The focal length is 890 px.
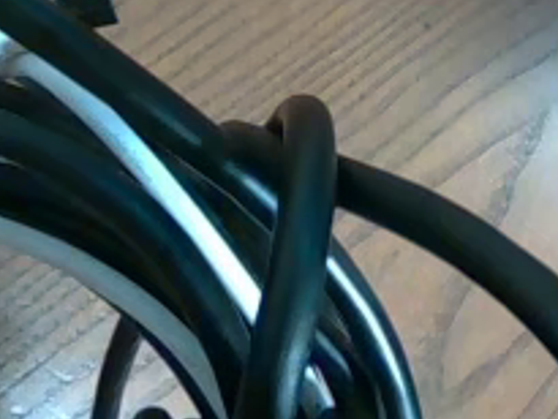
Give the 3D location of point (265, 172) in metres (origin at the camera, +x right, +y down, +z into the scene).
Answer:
(-0.002, -0.004, 0.093)

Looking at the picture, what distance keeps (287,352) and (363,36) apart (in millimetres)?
179

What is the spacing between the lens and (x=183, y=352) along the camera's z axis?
106 millimetres

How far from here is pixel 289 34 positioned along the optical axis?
0.234 metres

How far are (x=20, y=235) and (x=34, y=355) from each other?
0.093 m

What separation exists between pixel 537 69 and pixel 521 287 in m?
0.233

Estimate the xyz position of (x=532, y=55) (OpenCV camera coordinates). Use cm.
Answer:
(8.5, -5.2, 29.8)

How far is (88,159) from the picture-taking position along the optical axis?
0.097 meters

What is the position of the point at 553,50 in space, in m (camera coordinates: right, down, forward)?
(0.095, -0.055, 0.305)

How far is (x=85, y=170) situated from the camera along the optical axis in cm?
9.6

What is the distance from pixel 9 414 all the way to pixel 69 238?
0.324 feet

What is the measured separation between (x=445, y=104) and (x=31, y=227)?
0.187m

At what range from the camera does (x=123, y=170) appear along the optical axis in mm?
97

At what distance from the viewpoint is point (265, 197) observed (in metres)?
0.094

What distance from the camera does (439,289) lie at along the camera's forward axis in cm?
27.3

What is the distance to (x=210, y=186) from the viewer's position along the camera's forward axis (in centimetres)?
9.8

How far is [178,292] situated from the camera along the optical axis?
9.8cm
